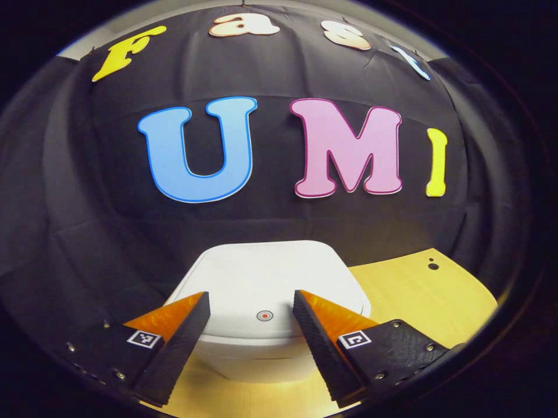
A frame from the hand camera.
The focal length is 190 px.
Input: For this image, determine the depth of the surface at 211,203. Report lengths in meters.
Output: 0.488
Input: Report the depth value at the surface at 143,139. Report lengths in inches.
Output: 15.2
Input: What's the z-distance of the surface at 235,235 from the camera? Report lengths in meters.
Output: 0.539
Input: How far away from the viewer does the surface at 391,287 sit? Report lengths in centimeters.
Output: 50.7
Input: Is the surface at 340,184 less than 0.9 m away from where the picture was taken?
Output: Yes
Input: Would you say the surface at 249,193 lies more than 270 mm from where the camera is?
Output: Yes
